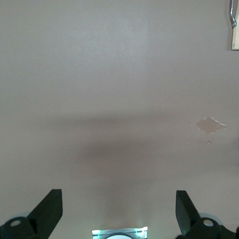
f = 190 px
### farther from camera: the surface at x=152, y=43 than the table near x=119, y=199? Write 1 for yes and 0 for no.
0

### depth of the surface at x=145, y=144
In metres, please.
0.607 m

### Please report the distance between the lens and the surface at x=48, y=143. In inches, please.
23.5 in

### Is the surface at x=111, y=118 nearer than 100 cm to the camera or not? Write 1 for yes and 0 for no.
1

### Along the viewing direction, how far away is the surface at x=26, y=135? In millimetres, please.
589 mm

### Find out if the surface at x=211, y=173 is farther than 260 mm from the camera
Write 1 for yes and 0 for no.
1

